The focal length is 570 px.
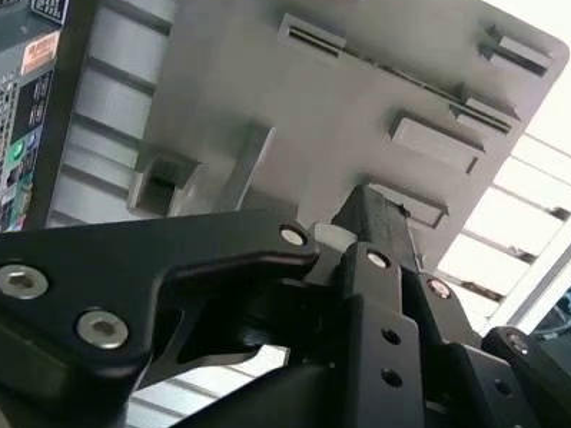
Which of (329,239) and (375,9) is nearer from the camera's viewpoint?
(329,239)

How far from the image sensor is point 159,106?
36.5 centimetres

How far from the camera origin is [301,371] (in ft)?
0.292

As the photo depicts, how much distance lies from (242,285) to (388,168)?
0.267m

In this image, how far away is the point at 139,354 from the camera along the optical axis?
0.247 ft

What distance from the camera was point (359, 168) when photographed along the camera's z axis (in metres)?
0.365

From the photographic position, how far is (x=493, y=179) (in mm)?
359

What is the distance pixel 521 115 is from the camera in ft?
1.105

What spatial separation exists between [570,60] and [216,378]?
1.177 feet

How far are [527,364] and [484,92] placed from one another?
0.255m

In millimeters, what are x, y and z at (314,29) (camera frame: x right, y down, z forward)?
(16, -98, 308)

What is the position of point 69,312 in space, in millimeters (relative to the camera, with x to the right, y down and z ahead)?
(-28, 13, 76)

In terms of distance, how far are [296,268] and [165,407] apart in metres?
0.436

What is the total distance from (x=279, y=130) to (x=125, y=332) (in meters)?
0.292

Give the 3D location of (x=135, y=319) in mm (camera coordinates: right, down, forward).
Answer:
(-21, 15, 80)

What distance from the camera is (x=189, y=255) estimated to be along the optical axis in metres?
0.098

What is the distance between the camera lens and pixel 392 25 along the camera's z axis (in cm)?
32.2

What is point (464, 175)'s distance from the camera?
1.172 feet

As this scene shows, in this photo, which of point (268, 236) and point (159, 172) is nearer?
point (268, 236)

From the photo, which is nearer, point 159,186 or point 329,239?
point 329,239

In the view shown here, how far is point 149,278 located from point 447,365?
0.055m

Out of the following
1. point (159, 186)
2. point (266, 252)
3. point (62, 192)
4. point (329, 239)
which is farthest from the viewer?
point (62, 192)

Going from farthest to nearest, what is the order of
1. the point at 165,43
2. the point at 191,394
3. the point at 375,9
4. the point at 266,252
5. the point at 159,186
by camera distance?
the point at 191,394 > the point at 159,186 > the point at 165,43 > the point at 375,9 > the point at 266,252
